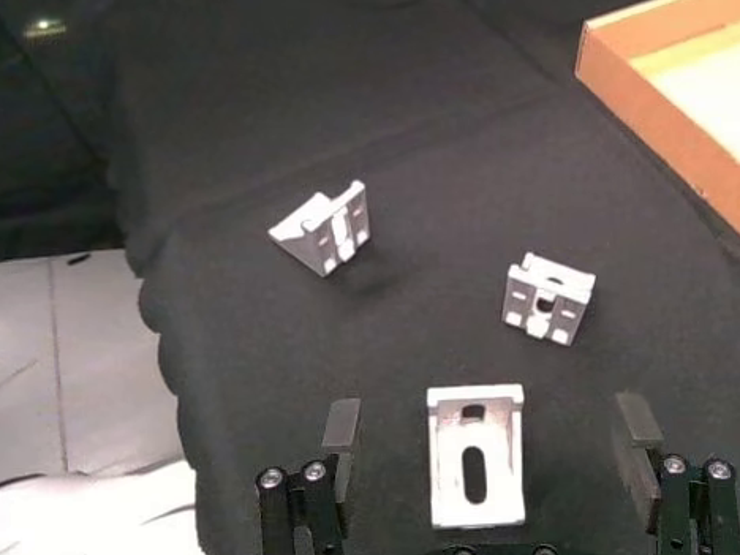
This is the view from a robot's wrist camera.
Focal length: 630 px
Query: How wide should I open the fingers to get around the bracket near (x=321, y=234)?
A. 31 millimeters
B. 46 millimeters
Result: B.
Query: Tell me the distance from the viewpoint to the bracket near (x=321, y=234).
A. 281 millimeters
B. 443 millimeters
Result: A.
